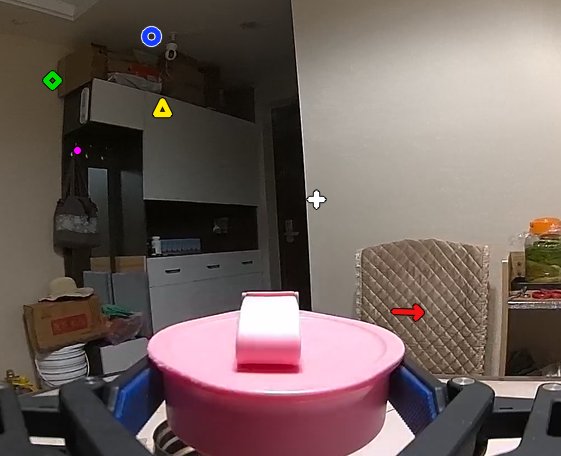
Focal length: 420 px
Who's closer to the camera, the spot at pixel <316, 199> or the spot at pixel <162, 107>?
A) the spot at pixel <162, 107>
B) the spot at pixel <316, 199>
B)
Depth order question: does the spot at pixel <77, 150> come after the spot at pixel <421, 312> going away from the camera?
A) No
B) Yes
B)
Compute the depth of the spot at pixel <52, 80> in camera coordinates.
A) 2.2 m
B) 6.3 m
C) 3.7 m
A)
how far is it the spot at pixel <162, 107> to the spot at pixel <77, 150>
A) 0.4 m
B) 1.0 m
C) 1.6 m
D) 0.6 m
D)
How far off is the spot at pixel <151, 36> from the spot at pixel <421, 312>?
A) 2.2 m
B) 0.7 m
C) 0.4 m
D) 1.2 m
A)
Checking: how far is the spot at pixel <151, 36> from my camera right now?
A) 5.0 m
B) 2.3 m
B)
